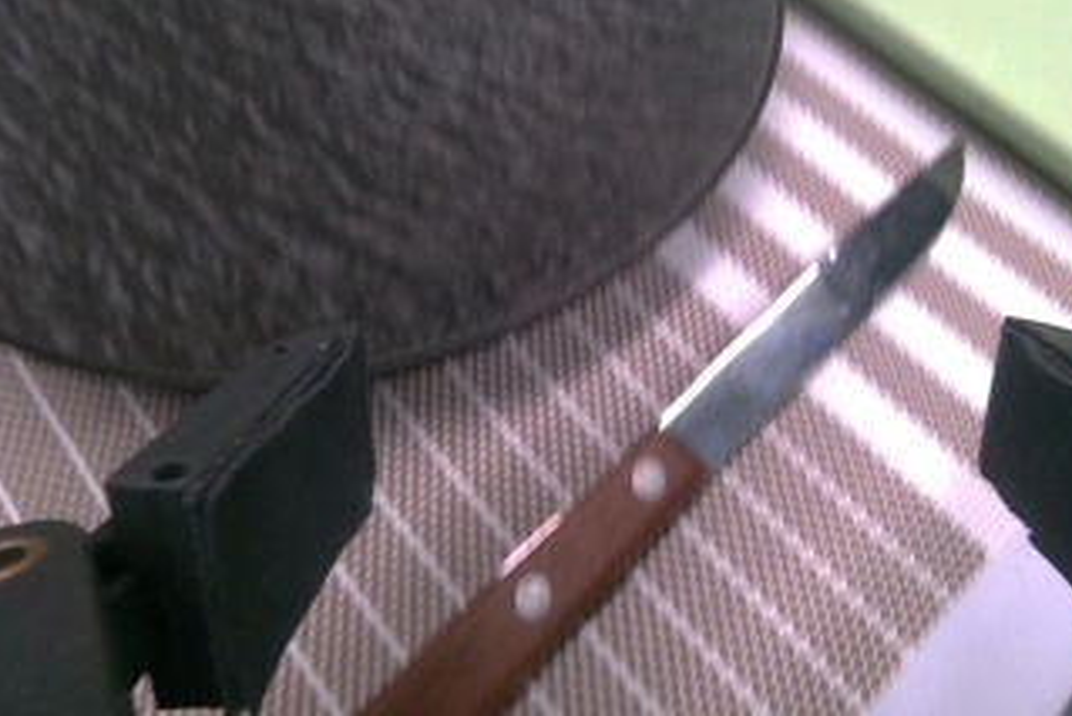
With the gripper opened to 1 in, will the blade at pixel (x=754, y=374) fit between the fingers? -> Yes
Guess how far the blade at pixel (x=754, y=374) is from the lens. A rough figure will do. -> 6 in
